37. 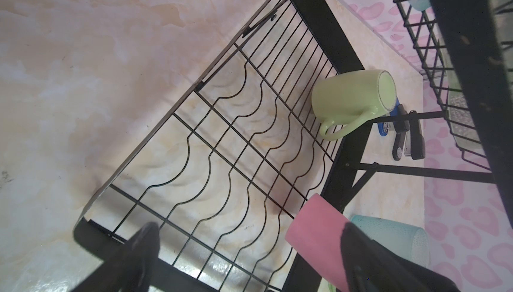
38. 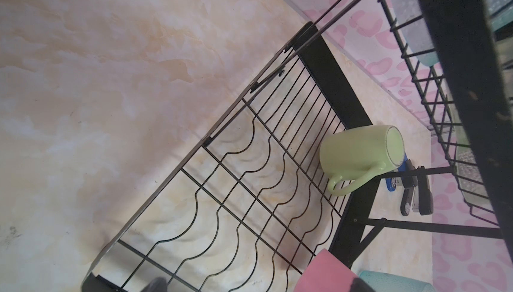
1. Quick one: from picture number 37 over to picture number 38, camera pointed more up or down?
up
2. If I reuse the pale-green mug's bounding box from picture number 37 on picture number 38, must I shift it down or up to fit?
down
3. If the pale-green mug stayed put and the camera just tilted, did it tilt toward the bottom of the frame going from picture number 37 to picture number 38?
no
